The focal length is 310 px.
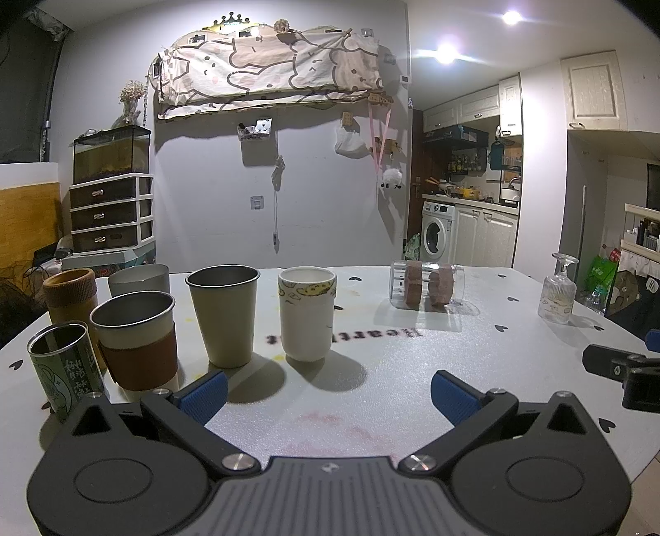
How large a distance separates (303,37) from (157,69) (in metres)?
0.625

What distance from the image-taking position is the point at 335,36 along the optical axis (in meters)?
0.938

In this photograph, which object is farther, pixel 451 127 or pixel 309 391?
pixel 451 127

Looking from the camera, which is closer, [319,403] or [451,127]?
[319,403]

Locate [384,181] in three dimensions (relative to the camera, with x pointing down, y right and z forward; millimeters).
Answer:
(-499, 228, 1205)

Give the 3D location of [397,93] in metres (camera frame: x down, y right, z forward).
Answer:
(-0.890, 0.292, 1.083)

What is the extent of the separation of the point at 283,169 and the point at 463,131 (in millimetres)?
2223

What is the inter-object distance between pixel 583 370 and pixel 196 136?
1.371 meters

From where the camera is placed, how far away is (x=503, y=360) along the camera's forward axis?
34.6 cm

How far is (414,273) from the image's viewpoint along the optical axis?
1.634 ft

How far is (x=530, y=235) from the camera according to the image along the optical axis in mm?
1680

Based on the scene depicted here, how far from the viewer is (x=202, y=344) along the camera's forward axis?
371 mm

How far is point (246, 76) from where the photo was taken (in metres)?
0.944

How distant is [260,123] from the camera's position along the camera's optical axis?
1038 millimetres

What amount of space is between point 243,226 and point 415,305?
91.1 cm

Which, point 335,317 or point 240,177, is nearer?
point 335,317

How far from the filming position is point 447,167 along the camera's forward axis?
3.219 metres

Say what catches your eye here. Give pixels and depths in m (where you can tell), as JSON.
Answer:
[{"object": "green tin", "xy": [65, 369]}, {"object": "sleeved steel cup", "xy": [135, 340], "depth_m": 0.203}, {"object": "cream metal cup", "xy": [225, 315], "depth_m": 0.296}, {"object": "white paper cup", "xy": [306, 313], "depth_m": 0.313}]
